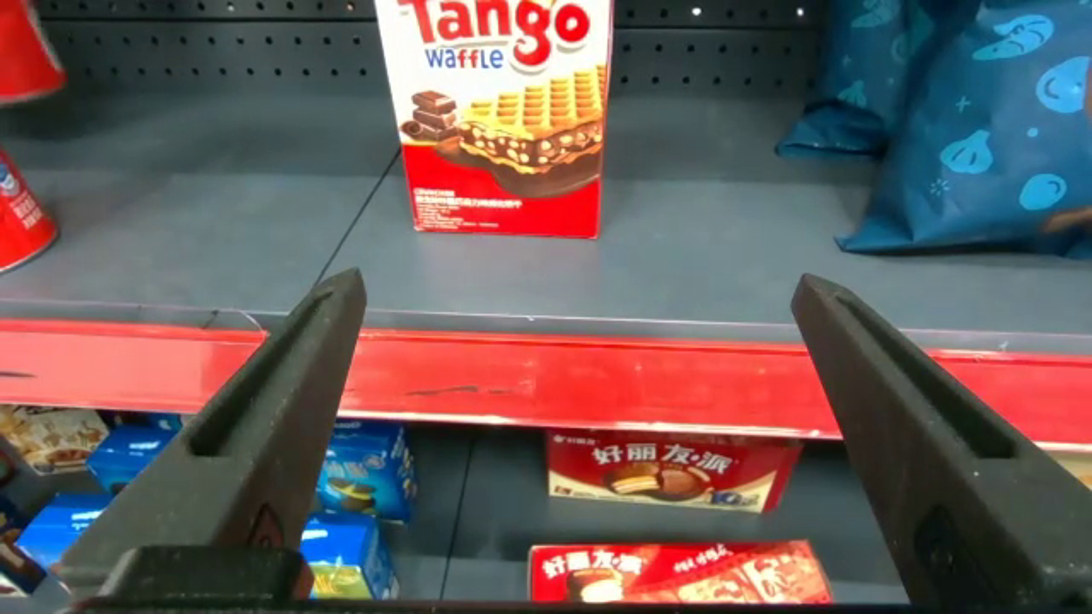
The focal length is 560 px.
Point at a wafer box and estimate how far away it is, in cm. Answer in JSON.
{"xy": [499, 62], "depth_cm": 25.6}
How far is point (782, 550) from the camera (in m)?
0.487
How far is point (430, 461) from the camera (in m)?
0.677
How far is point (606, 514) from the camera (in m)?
0.628
